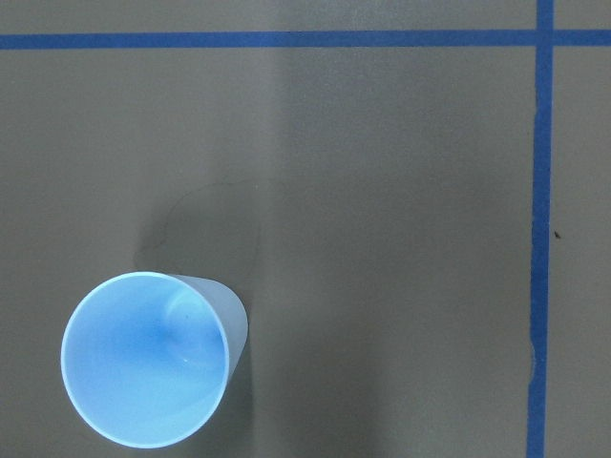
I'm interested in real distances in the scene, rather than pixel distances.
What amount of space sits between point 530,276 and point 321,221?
0.420ft

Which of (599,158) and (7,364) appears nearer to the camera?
(599,158)

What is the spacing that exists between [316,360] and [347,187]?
0.108 metres

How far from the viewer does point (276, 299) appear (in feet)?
0.897

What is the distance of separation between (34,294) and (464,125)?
29.4 centimetres

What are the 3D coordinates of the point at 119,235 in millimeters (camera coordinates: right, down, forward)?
(-120, 5, 284)

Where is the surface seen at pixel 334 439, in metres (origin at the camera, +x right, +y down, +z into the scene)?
(0.018, 0.129, 0.268)

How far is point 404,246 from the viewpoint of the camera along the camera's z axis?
267mm

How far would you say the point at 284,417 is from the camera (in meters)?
0.271

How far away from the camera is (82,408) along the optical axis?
19.8 cm

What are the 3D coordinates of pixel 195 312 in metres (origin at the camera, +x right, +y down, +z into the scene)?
(-0.069, 0.053, 0.274)

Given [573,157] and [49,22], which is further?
[49,22]

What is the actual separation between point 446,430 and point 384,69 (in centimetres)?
22.2

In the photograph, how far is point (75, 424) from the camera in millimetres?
283

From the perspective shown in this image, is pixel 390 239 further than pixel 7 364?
No

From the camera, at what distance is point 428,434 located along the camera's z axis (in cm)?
26.3

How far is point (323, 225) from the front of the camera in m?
0.272

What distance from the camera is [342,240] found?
0.888 ft

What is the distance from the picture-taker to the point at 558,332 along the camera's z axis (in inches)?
10.16

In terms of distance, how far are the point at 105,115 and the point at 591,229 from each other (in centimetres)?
30.9

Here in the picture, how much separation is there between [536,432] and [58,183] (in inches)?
13.15
